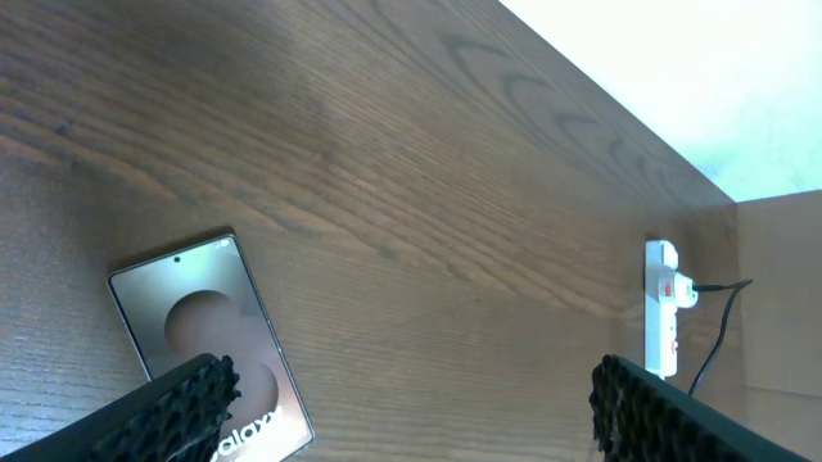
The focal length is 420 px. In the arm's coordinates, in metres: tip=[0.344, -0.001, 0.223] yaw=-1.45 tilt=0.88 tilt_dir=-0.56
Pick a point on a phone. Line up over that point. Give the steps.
Phone: pixel (186, 295)
Spot straight below the gripper: (201, 332)
Gap right in the picture ≈ -0.010 m
Gap up in the picture ≈ 0.023 m
Picture right, in the arm's axes = (cos(yaw), sin(yaw)) = (cos(-1.45), sin(-1.45)) = (0.121, -0.993)
Picture up, in the arm's axes = (-sin(yaw), cos(yaw)) = (0.993, 0.121)
Move = gap right · picture right + gap up · picture up = -0.010 · (0.121, -0.993) + 0.023 · (0.993, 0.121) = (0.022, 0.013) m
New position = tip + move = (0.344, -0.001) + (0.022, 0.013) = (0.366, 0.012) m
Distance to move = √(0.022² + 0.013²) = 0.026 m
Lined up already (within 0.02 m)? 0.026 ≥ 0.02, so no
